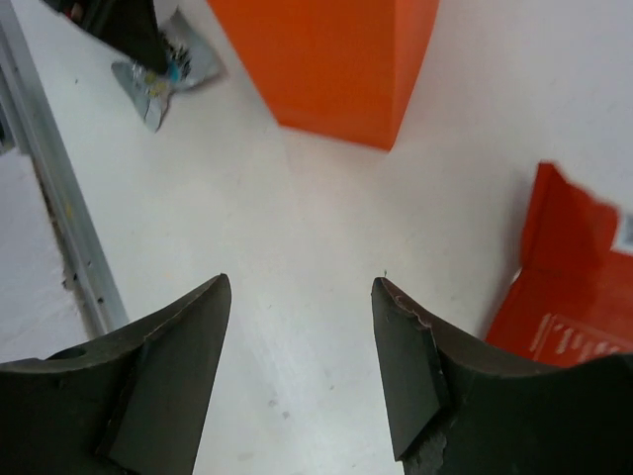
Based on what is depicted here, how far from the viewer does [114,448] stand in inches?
2.68

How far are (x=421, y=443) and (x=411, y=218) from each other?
28.0 centimetres

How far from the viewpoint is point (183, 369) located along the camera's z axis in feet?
0.325

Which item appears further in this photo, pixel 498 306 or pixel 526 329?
pixel 498 306

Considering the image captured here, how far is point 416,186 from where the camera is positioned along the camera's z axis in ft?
1.154

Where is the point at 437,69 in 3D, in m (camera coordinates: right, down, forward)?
(0.114, -0.164, 0.363)

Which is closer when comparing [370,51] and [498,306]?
[370,51]

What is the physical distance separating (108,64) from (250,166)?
20.4cm

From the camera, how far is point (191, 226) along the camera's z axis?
0.377m

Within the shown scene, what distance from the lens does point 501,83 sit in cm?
35.3

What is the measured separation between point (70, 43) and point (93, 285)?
0.272 meters

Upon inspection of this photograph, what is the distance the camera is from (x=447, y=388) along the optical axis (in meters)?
0.068

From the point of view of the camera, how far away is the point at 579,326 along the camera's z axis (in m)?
0.249

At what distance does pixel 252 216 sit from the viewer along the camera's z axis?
1.213 ft

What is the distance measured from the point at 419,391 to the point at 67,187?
445 mm

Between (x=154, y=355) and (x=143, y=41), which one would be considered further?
(x=143, y=41)

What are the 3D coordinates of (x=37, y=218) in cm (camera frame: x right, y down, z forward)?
(-29.3, -2.6, 40.1)

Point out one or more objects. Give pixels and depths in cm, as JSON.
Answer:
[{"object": "paper bag", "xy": [336, 59], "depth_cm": 23.5}, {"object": "wrapper", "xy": [163, 74], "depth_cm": 38.2}, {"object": "red chip bag", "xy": [564, 287], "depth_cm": 25.9}, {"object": "rail", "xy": [59, 219], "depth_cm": 40.7}]
